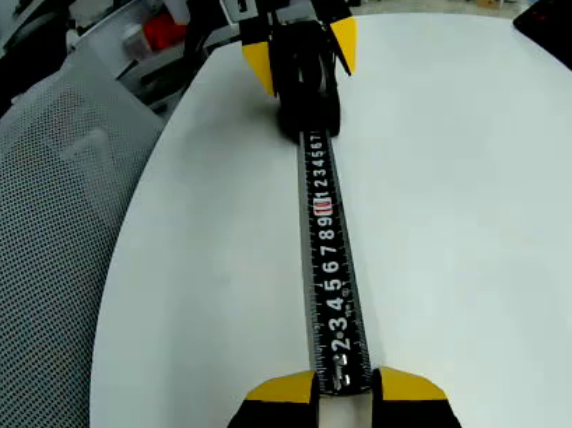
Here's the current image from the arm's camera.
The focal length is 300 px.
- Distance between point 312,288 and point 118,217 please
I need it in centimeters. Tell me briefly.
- Point 312,288 and point 118,217 sit about 22.8 cm from each other.
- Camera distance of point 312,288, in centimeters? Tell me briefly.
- Point 312,288 sits 14.1 cm from the camera.
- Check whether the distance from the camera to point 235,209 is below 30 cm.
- Yes
